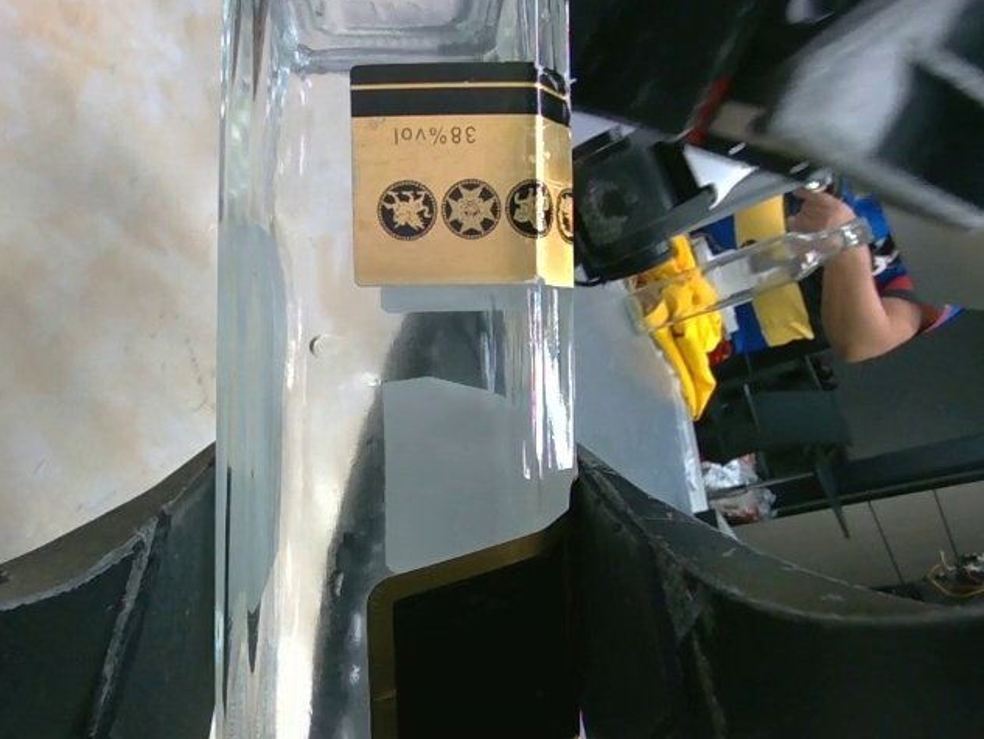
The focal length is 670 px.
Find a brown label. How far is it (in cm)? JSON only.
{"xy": [457, 125], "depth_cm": 11.0}
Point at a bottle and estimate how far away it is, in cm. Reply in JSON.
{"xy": [398, 210], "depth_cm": 11.0}
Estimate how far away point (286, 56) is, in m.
0.11
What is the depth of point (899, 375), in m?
3.72
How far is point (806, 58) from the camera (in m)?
0.11
